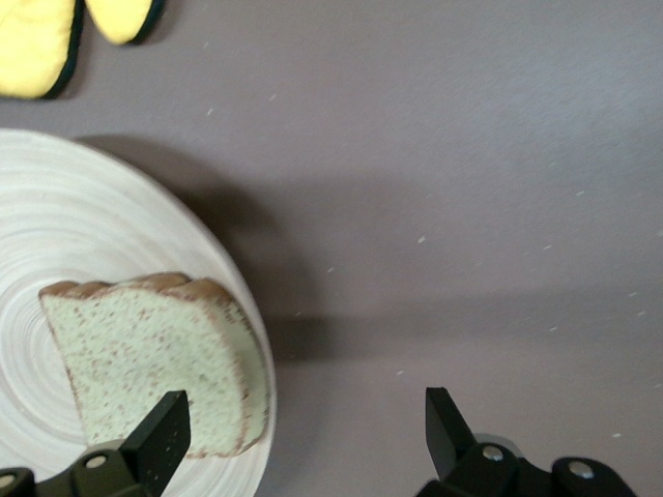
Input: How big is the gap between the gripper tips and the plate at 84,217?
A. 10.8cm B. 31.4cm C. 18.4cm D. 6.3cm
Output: C. 18.4cm
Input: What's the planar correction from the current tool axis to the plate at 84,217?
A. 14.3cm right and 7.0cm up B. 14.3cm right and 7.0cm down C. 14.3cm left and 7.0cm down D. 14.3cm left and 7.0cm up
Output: D. 14.3cm left and 7.0cm up
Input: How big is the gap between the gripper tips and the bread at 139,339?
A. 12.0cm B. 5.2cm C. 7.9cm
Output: A. 12.0cm
